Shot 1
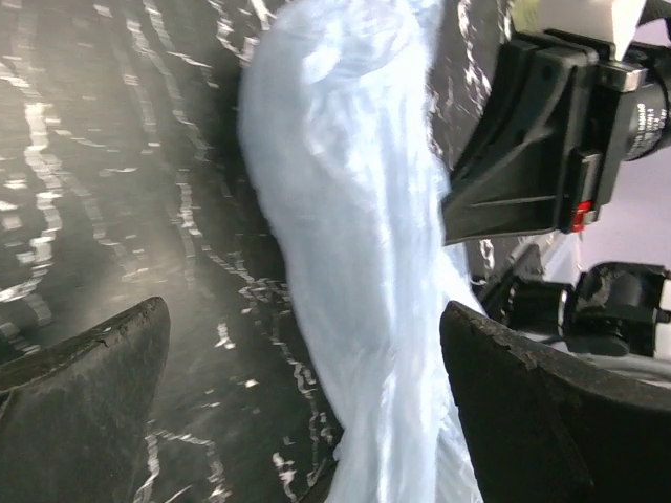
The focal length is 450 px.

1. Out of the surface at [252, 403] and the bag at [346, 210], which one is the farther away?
The surface at [252, 403].
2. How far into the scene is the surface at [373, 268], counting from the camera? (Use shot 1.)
20.5 centimeters.
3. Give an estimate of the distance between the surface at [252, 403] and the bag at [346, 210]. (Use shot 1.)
13.5 centimeters.
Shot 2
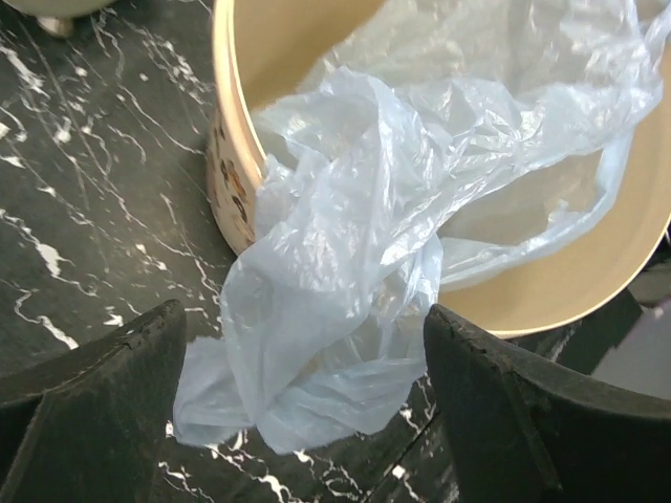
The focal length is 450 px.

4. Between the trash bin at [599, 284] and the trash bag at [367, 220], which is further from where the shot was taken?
The trash bin.
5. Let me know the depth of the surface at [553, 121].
17.7 centimeters.
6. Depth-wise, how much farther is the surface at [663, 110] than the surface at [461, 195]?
9.0 centimeters.
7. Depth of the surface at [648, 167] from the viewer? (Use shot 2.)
24.5 centimeters.
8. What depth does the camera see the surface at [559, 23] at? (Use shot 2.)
22.6 centimeters.
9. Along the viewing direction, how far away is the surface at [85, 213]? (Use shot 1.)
18.7 centimeters.
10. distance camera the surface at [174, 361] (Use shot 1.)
22.2 centimeters.
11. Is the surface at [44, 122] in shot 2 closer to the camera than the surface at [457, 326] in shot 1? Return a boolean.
False
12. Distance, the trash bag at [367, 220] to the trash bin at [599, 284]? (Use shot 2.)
14.4 centimeters.
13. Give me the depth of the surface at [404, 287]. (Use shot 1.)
21.2 centimeters.
